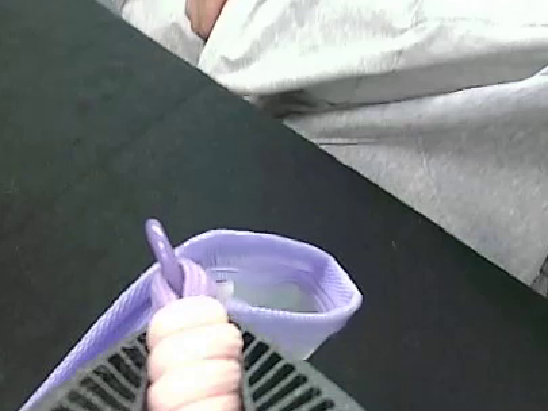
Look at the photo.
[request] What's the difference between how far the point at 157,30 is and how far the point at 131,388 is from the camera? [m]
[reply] ~0.57 m
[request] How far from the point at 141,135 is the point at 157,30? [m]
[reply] ~0.26 m
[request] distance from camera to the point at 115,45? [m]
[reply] ~0.52 m
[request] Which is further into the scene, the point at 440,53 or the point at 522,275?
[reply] the point at 522,275
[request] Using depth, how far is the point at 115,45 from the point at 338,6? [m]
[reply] ~0.19 m
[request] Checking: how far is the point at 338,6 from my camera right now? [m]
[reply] ~0.49 m
